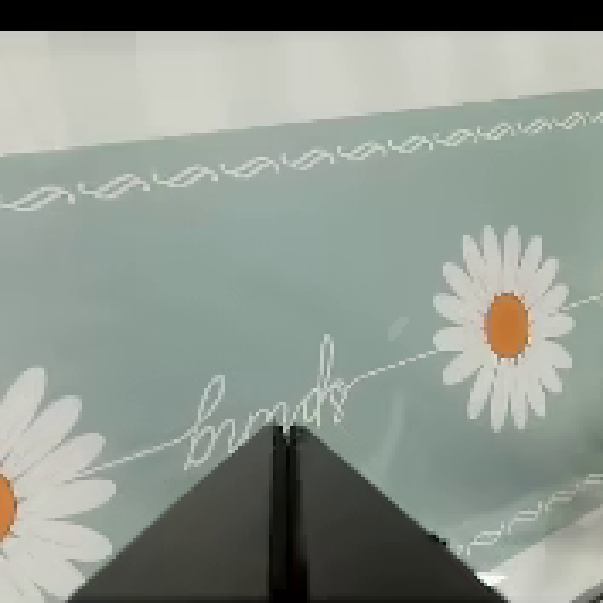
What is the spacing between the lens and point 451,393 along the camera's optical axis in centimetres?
44.9

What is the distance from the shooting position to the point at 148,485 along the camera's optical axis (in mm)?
349

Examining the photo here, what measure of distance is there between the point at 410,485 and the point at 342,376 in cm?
7.3

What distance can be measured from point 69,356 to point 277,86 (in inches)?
6.48

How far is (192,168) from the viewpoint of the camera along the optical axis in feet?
1.22

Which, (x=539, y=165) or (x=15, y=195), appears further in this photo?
(x=539, y=165)

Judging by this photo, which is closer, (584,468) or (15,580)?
(15,580)

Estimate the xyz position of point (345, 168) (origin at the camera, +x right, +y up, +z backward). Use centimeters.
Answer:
(2.3, 6.8, -42.0)

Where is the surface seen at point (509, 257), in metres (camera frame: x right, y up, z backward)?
(0.122, 0.026, -0.481)

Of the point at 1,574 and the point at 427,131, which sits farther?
the point at 427,131

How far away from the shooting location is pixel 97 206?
34.6cm

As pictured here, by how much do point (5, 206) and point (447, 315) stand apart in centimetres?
23.9

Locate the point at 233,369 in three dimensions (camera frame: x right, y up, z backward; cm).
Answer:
(-3.1, -3.1, -37.6)

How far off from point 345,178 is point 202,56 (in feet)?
0.31

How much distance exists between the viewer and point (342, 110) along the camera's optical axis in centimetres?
42.1

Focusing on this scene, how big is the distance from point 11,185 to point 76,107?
0.04m

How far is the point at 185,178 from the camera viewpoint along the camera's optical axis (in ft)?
1.21

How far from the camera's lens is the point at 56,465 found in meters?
0.33

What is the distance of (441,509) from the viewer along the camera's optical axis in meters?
0.44

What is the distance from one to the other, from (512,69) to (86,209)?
0.28m

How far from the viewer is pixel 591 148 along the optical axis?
0.53 metres
